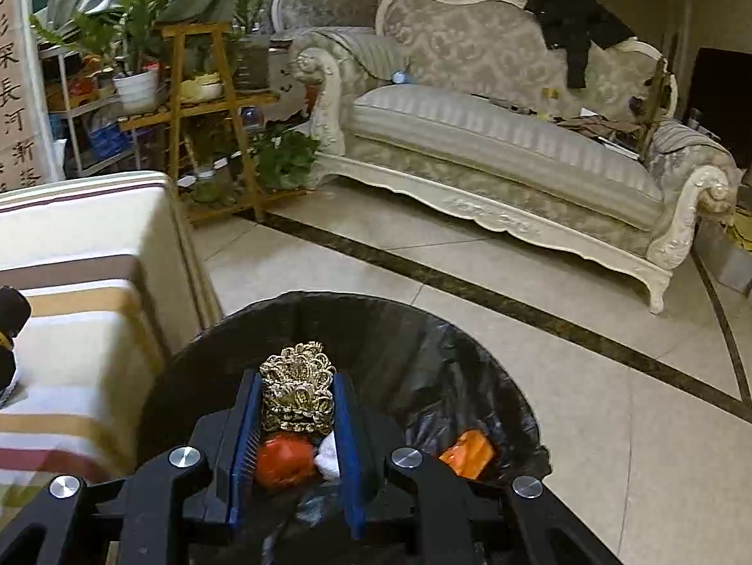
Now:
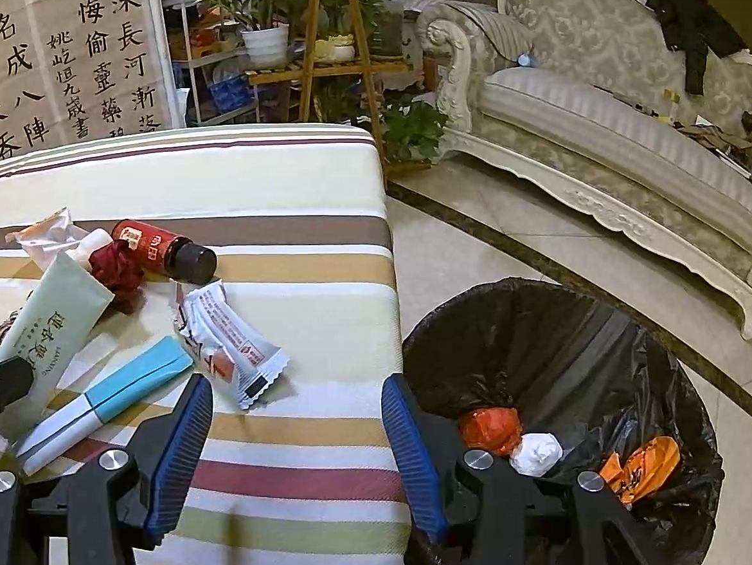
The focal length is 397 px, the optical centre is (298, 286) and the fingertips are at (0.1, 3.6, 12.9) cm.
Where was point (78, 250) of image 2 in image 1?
out of view
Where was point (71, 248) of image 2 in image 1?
out of view
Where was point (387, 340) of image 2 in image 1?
[96, 355]
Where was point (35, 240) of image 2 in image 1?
out of view
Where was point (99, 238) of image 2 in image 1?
out of view
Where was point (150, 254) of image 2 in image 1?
out of view
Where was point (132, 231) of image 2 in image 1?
out of view
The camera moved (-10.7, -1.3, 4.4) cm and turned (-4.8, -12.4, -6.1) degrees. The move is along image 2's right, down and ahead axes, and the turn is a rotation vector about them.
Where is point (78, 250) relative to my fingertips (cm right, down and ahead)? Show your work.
Match in image 1: out of view, so can't triangulate
Depth ≈ 20.5 cm
Right of the camera ≈ -12.9 cm
Down from the camera ≈ -2.1 cm
Offset = (right, down, depth) - fingertips = (-12.9, -2.1, 20.5) - (0.1, 3.6, 12.9) = (-13.0, -5.7, 7.6) cm
Is that point where the fingertips would close? no
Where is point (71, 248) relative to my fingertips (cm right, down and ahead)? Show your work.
Match in image 1: out of view, so can't triangulate
Depth ≈ 22.3 cm
Right of the camera ≈ -14.5 cm
Down from the camera ≈ -2.4 cm
Offset = (right, down, depth) - fingertips = (-14.5, -2.4, 22.3) - (0.1, 3.6, 12.9) = (-14.6, -6.0, 9.4) cm
Is that point where the fingertips would close? no
